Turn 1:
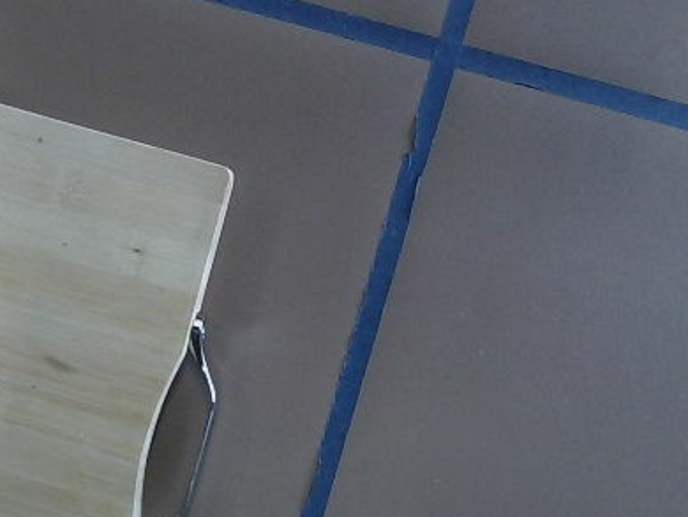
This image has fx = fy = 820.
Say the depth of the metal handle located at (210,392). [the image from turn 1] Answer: 356 millimetres
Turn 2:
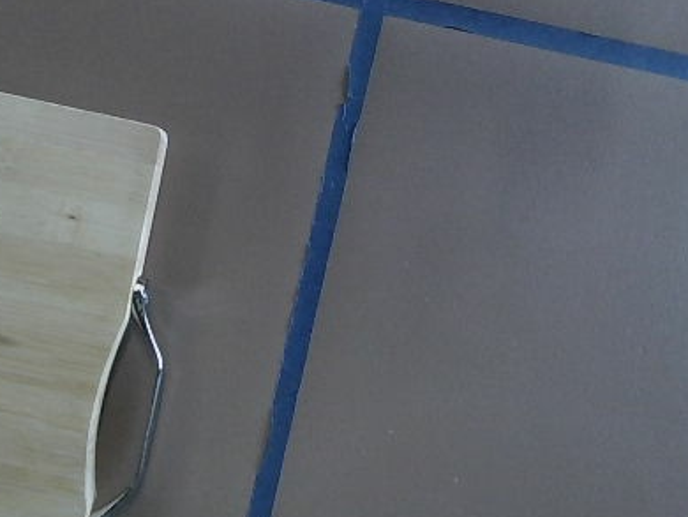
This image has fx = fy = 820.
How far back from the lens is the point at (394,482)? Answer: 360 millimetres
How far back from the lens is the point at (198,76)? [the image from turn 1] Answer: 353 millimetres
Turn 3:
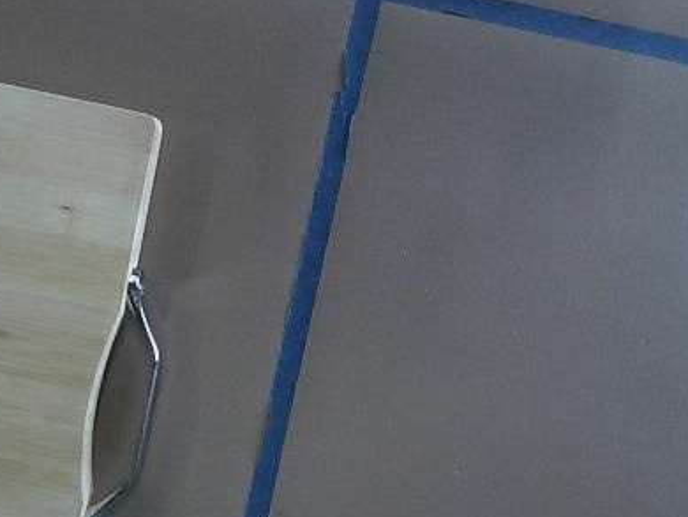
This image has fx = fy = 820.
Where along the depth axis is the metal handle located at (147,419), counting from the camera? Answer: 347 millimetres
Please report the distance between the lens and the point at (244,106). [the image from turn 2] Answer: 349 millimetres
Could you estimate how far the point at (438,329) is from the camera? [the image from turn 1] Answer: 361 millimetres
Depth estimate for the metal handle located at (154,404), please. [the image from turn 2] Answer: 348 millimetres
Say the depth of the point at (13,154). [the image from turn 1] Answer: 340 millimetres
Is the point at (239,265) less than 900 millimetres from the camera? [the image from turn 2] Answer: Yes
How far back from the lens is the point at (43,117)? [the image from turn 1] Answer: 341 millimetres
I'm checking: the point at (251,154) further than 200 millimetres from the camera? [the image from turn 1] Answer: Yes
